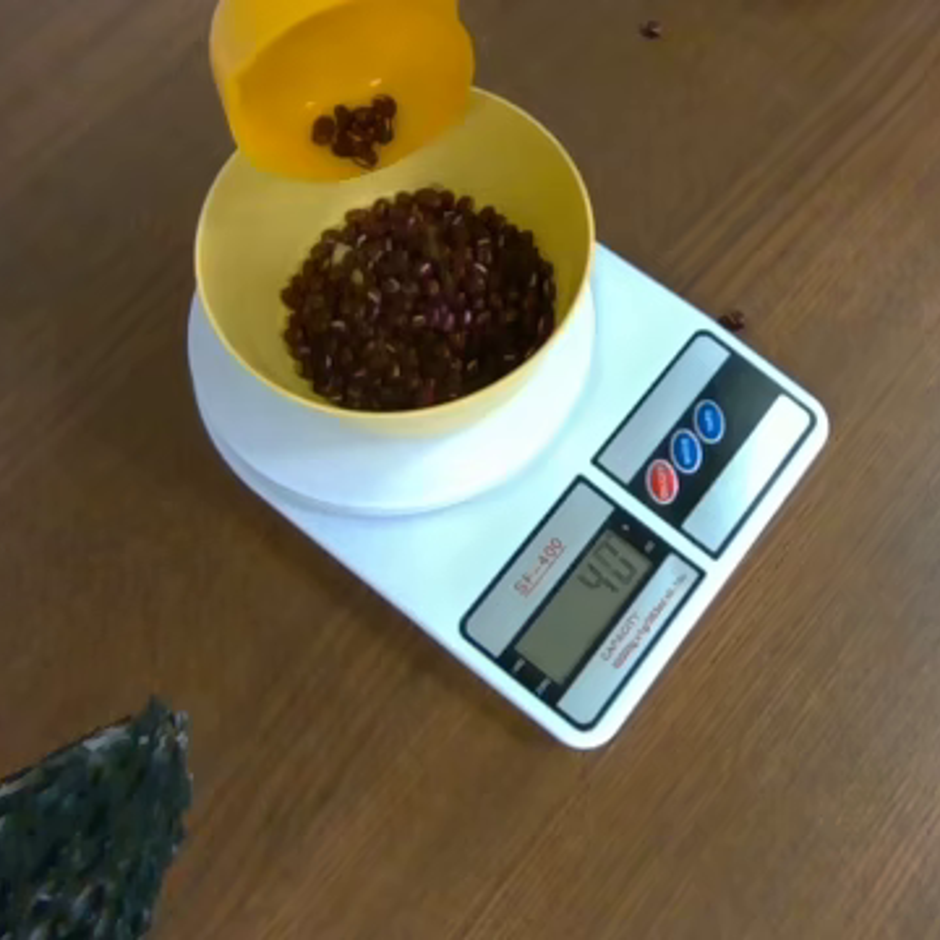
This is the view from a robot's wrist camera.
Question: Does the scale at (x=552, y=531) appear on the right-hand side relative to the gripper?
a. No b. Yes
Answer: a

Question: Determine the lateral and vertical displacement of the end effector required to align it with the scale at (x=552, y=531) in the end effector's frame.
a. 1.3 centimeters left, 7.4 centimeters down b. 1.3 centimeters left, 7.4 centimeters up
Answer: a

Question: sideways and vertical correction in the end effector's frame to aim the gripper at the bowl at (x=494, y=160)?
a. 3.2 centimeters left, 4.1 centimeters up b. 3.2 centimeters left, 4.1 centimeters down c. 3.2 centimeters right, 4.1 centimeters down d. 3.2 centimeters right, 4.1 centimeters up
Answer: a

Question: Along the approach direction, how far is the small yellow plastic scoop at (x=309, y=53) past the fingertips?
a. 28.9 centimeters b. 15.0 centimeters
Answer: b

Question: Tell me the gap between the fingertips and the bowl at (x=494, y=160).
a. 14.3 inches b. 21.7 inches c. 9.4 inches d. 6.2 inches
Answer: c

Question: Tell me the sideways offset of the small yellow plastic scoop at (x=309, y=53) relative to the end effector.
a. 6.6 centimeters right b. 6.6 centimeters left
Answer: b

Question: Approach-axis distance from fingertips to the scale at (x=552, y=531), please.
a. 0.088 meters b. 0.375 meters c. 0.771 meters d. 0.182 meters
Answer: d

